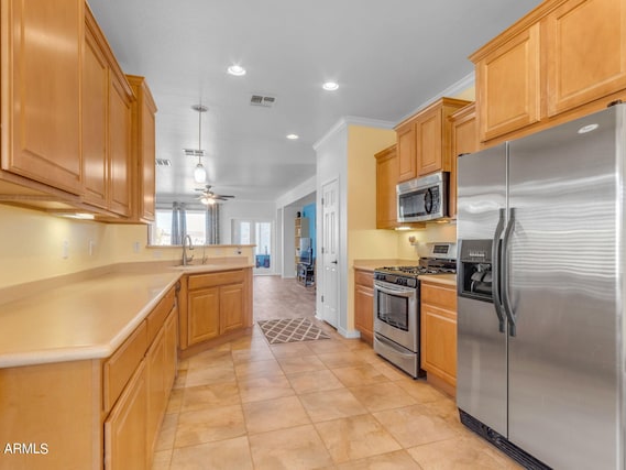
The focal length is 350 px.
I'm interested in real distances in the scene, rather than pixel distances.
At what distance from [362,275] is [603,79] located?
9.47 feet

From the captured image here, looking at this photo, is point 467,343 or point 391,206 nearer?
point 467,343

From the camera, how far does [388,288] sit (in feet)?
10.9

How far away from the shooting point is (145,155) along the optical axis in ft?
9.83

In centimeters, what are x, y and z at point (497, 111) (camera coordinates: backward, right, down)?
(-209, 114, -76)

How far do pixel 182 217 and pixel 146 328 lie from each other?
10409 mm

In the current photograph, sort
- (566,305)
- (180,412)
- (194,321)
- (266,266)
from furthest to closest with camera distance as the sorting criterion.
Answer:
(266,266), (194,321), (180,412), (566,305)

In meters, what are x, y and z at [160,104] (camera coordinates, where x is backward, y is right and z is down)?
(-3.93, -1.72, -1.47)

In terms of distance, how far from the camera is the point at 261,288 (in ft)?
28.3

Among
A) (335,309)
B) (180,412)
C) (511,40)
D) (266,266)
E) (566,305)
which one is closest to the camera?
(566,305)

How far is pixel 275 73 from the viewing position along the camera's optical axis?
3173mm

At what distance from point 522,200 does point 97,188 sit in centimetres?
226

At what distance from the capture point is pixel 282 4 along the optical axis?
7.42 ft

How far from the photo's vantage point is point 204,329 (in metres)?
3.68

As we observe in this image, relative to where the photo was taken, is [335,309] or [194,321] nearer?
[194,321]

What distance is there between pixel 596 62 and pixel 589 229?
78 centimetres

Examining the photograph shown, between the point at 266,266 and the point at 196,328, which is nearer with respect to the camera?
the point at 196,328

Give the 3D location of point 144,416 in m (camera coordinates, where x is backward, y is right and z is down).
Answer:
(-1.62, -0.78, 0.84)

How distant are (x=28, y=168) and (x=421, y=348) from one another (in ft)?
9.26

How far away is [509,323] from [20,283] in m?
2.58

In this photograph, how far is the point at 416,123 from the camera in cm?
340

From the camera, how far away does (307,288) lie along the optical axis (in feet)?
28.5

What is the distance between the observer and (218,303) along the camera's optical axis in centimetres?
388
